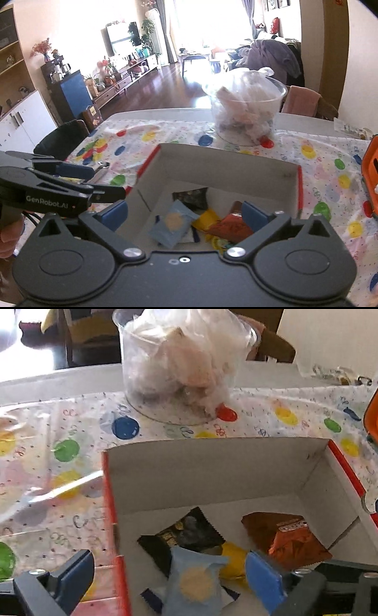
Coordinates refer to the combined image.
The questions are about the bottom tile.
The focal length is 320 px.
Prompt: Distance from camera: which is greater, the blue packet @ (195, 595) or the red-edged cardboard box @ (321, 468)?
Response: The red-edged cardboard box

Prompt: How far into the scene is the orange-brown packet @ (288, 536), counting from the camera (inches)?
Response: Around 12.4 inches

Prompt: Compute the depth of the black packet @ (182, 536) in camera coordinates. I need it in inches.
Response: Around 13.1 inches

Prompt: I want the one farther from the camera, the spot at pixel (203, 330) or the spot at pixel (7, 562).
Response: The spot at pixel (203, 330)

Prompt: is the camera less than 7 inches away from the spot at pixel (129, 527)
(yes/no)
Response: No

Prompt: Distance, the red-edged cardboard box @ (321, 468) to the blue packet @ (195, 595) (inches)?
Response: Around 9.1 inches

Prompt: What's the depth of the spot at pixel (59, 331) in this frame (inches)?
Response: Around 72.2 inches

